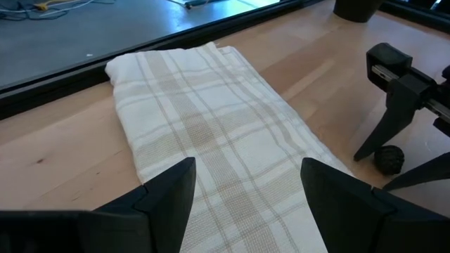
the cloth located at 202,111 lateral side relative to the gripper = left
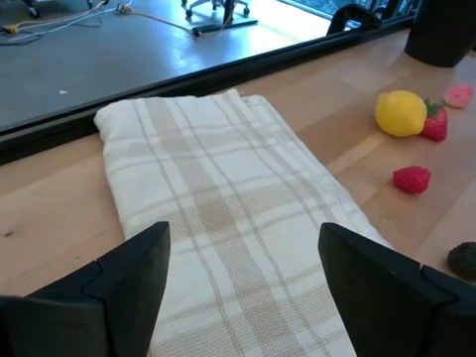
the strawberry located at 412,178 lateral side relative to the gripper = right
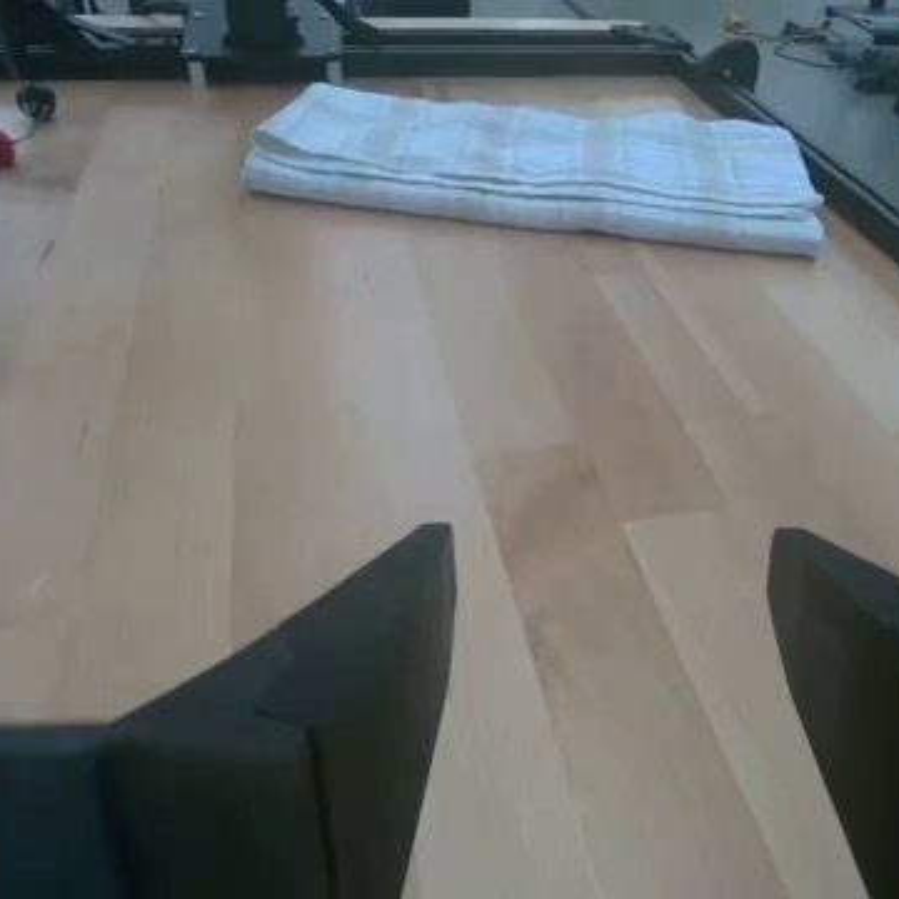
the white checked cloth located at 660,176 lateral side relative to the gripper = right
